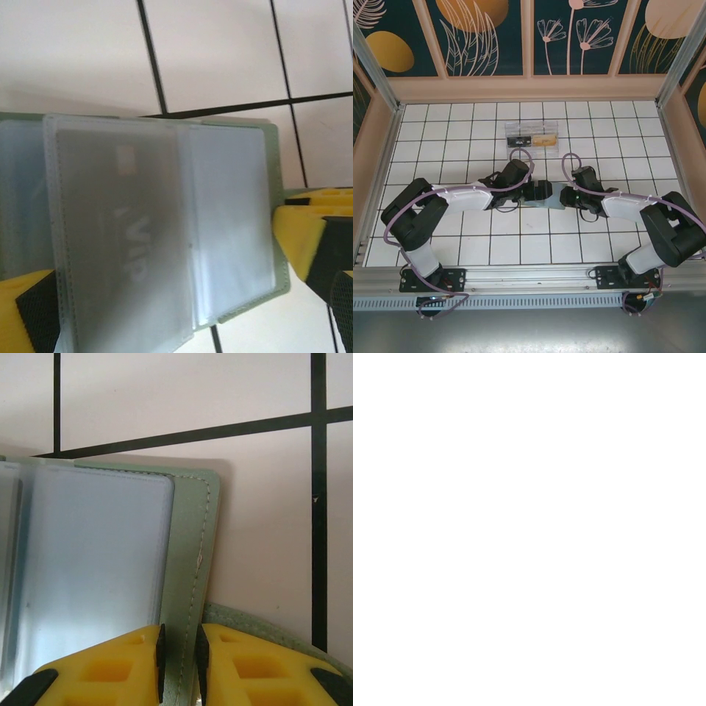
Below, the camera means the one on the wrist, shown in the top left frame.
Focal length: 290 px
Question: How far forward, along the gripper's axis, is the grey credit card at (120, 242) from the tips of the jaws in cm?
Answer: 2.1 centimetres

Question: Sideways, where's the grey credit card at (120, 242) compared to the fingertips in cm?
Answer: 3.1 centimetres left

